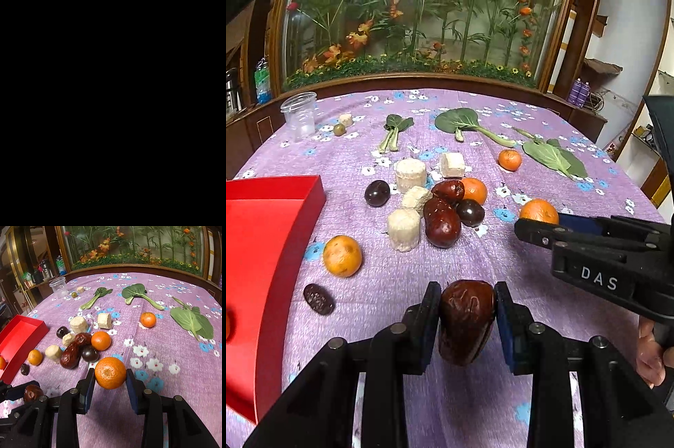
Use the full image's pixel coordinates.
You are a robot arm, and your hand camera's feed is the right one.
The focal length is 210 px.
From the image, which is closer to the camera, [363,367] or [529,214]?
[363,367]

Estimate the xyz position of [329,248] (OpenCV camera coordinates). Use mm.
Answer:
(-93, 18, 143)

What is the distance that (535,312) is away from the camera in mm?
152

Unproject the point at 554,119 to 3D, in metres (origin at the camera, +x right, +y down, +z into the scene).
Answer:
(0.337, -0.351, 0.575)

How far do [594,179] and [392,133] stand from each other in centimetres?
38.4

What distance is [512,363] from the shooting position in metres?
0.065

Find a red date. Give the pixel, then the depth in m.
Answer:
(466, 320), 0.096 m

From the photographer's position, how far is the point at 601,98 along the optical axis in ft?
3.864

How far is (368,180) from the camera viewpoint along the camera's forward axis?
24.6cm

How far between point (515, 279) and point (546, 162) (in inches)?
9.79

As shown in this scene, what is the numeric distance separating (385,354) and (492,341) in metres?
0.097

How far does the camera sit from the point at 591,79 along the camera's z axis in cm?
108.7

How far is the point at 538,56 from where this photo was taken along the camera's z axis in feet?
3.436

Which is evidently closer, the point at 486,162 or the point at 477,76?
the point at 486,162

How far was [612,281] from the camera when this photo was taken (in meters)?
0.069

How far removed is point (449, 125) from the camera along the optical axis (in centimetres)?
36.9

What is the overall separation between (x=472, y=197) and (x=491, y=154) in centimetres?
13.4

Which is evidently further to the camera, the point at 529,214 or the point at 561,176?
the point at 561,176
